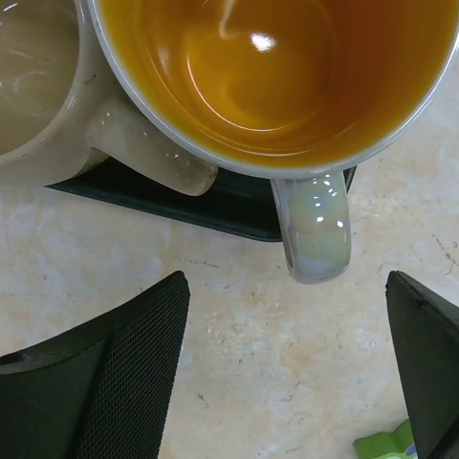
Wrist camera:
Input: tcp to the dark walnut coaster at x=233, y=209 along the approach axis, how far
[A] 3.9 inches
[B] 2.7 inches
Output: B
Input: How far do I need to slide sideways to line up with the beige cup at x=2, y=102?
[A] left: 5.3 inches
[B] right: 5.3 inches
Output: A
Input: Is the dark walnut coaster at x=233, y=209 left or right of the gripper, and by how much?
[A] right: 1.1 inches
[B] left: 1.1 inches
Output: B
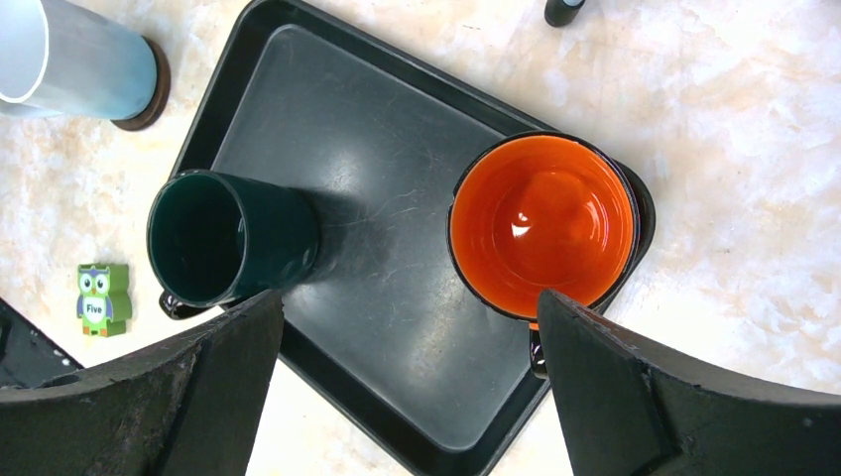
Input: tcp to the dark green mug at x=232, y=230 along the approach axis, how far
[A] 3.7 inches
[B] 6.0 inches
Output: B
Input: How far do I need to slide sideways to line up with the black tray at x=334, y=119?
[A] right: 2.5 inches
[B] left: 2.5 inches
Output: B
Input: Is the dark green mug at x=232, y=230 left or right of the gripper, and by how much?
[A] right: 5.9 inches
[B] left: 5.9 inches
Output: B
